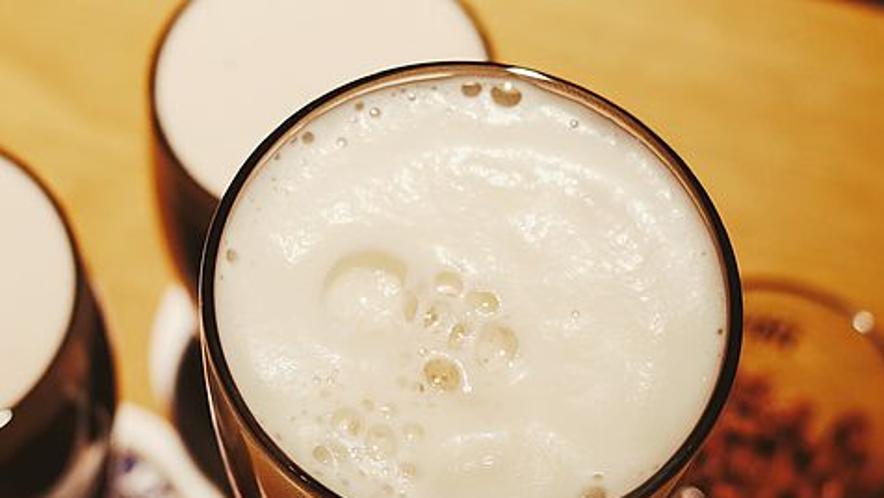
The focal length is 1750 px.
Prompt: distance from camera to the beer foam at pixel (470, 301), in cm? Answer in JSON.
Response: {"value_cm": 29.7}

